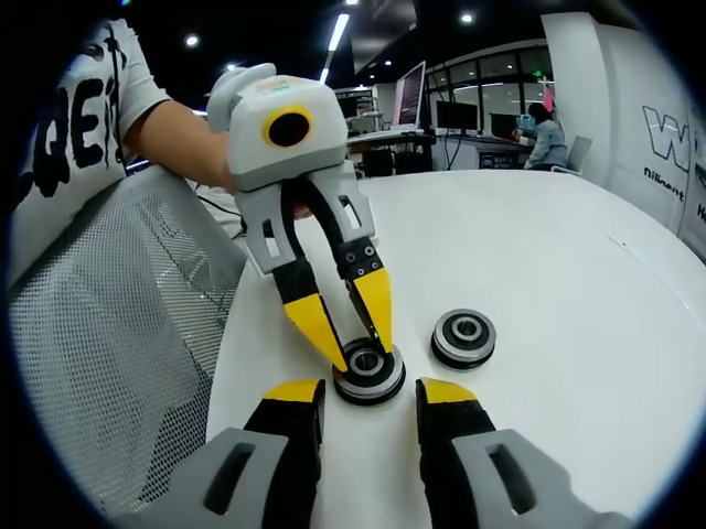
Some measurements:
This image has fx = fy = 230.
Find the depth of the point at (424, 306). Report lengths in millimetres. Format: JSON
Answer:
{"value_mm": 184}
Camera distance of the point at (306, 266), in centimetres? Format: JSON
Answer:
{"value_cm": 12.7}
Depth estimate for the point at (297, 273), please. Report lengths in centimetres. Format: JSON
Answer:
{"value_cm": 12.5}
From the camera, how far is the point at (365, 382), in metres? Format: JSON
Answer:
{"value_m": 0.117}
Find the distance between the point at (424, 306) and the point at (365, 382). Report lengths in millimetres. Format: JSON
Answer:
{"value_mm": 88}
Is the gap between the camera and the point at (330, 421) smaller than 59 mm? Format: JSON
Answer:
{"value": false}
